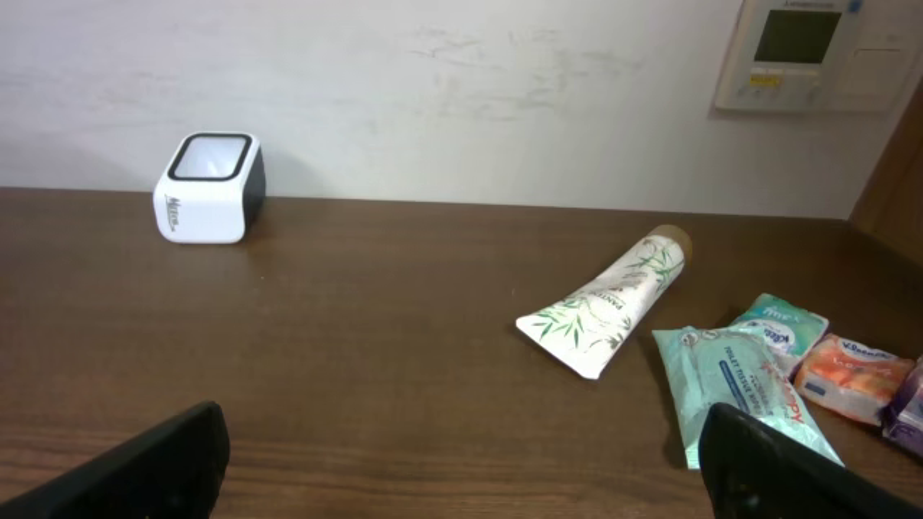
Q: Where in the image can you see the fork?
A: fork not visible
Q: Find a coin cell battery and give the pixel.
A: can't see any coin cell battery
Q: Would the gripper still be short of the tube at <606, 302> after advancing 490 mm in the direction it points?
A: no
